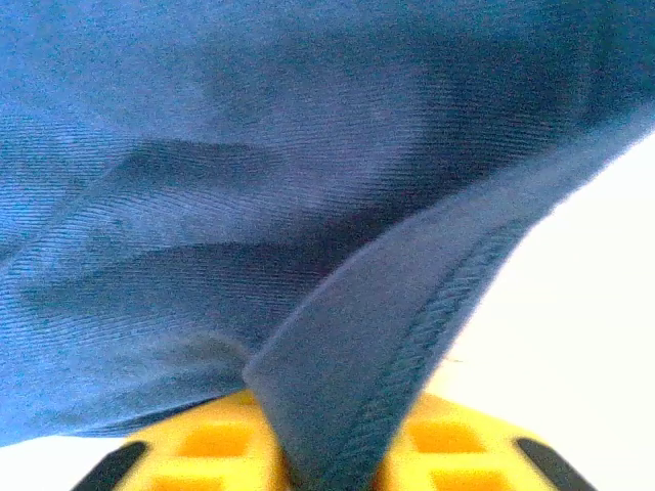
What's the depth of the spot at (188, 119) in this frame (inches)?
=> 3.4 in.
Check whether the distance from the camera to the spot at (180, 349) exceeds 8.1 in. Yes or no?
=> No.
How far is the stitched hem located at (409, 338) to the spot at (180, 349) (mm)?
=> 56 mm.
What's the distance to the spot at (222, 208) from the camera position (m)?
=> 0.087 m.
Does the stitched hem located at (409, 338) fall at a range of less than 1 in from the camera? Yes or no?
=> No.
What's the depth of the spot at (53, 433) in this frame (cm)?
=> 10.5 cm.
